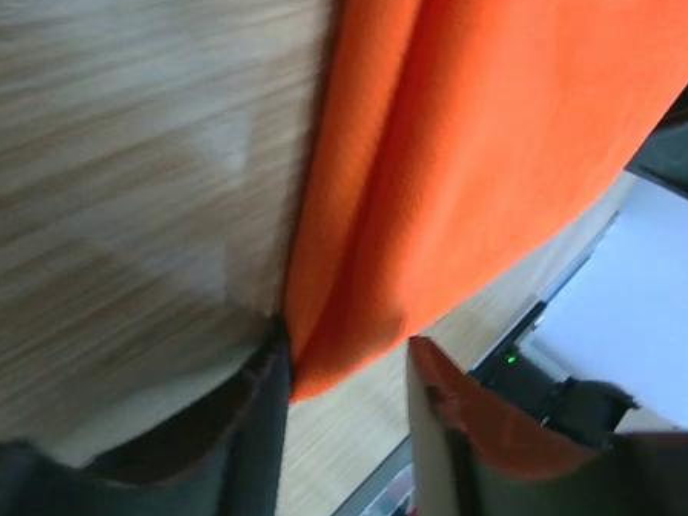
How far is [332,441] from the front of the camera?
0.284 m

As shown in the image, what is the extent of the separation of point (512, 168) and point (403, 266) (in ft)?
0.160

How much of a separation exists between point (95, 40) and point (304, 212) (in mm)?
59

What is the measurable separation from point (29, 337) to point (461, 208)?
0.094 metres

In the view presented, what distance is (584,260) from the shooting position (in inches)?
32.06

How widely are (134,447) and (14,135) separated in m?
0.039

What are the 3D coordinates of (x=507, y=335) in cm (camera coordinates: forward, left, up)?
(63.2, -17.3, -8.2)

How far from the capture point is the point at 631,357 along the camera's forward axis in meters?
0.869

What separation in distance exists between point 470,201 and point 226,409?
0.080 metres

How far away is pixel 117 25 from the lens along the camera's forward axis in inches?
2.48

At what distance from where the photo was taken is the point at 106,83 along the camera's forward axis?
66mm

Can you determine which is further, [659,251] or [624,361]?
[624,361]

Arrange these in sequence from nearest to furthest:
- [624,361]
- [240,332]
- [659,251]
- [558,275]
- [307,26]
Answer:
1. [307,26]
2. [240,332]
3. [558,275]
4. [659,251]
5. [624,361]

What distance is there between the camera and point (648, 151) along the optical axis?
25.9 cm

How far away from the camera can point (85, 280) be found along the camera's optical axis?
84 millimetres

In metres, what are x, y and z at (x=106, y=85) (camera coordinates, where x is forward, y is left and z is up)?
(0.067, 0.026, 0.019)

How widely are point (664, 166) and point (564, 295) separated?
66.3 centimetres

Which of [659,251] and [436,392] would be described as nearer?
[436,392]

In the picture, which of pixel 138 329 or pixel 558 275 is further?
pixel 558 275

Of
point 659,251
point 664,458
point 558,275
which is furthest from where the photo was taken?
point 659,251

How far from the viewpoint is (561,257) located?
575 mm

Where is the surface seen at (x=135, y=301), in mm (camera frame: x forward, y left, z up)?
(96, 33, -7)

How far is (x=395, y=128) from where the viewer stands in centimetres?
10.6
